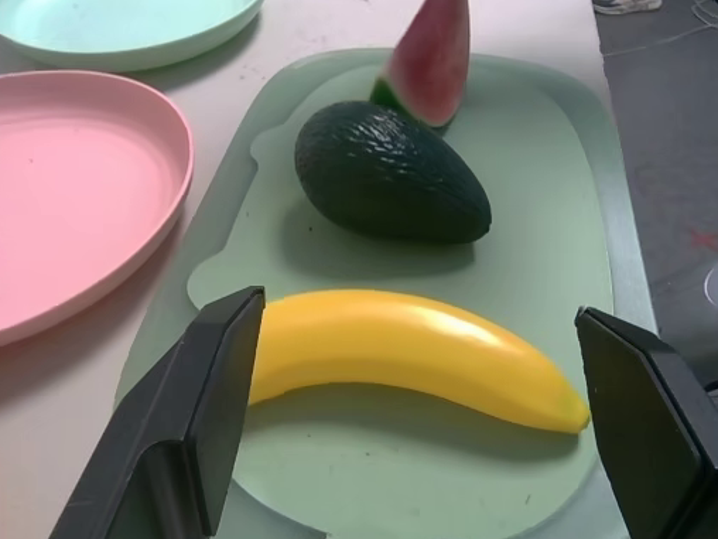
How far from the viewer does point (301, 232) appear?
0.830 ft

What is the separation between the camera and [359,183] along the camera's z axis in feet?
0.698

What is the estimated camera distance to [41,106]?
0.314 m

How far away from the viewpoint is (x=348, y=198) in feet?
0.716

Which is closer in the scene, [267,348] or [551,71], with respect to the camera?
[267,348]

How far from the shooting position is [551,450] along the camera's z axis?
18.2 cm

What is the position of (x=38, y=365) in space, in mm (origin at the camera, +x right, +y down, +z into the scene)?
(-126, 38, 220)

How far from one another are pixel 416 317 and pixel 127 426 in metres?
0.111

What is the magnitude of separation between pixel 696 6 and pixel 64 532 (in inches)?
90.71

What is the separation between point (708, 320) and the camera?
37.8cm

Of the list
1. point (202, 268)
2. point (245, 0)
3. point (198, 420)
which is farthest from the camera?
point (245, 0)

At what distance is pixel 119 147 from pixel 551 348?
0.771 feet

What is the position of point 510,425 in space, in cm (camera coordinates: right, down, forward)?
(5.2, 5.4, 18.9)

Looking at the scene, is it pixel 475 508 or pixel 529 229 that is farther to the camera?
pixel 529 229

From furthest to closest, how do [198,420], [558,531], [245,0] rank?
[245,0], [558,531], [198,420]

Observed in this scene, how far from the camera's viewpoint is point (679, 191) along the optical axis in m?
1.306

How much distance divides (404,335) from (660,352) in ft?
0.299

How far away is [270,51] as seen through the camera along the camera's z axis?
0.355m

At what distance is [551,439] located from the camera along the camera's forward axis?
0.606 ft

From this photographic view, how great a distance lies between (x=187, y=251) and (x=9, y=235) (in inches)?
3.42

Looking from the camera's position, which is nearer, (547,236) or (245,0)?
(547,236)

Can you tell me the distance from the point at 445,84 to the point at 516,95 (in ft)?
0.183

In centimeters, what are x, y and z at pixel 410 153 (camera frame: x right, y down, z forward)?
(1.9, -4.4, 21.1)
